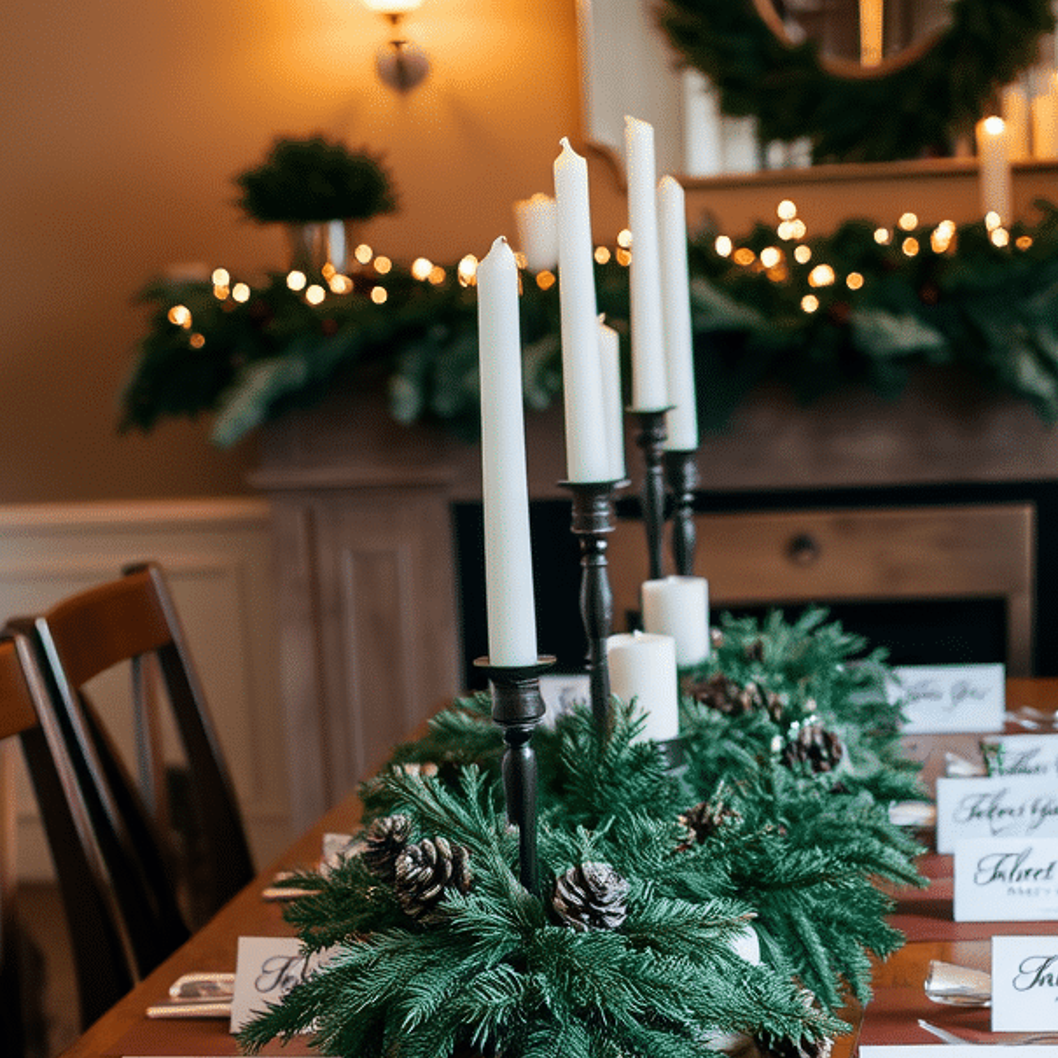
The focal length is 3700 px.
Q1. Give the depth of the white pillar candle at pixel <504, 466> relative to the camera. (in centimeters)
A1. 199.8 cm.

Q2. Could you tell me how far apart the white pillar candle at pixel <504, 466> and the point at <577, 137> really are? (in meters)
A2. 3.537 m.

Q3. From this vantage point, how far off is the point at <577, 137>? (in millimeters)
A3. 5392 mm.

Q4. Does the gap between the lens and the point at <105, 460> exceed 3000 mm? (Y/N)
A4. Y.

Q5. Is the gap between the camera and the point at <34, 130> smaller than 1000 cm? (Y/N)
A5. Y.

